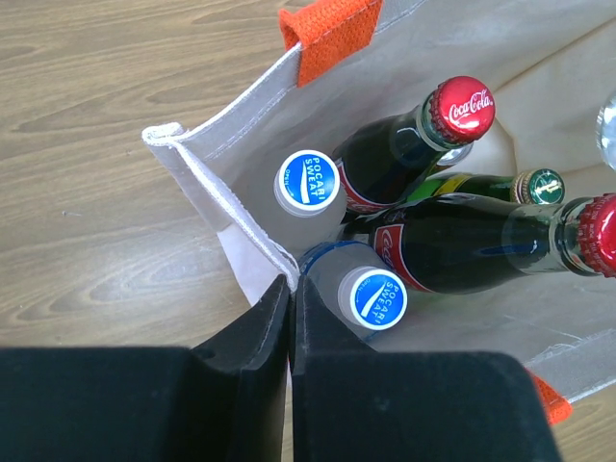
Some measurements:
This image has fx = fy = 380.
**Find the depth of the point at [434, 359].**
0.033 m.

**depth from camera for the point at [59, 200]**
0.349 m.

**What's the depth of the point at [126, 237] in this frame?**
0.357 m.

